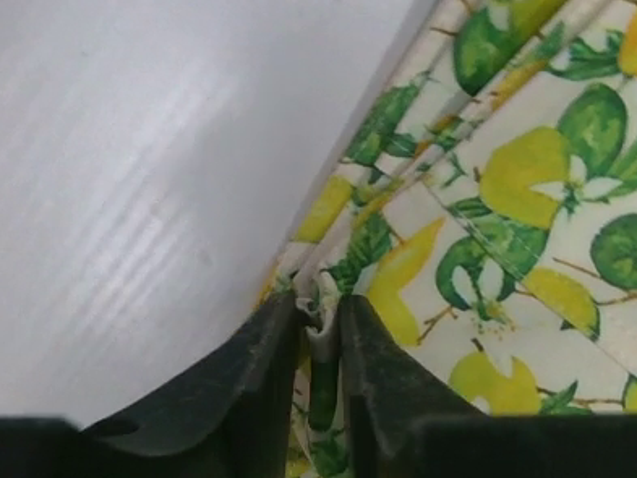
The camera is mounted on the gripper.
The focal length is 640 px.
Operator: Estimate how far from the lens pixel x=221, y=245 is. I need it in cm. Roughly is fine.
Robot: Around 15 cm.
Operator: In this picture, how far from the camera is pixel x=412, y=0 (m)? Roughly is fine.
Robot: Maybe 0.14 m.
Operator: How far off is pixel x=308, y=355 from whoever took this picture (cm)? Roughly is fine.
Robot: Somewhere near 14 cm.
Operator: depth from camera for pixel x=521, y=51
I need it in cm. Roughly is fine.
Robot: Roughly 12 cm.
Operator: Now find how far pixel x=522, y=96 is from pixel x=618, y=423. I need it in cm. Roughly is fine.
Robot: I get 10 cm.
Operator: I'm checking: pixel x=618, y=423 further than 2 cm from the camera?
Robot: Yes
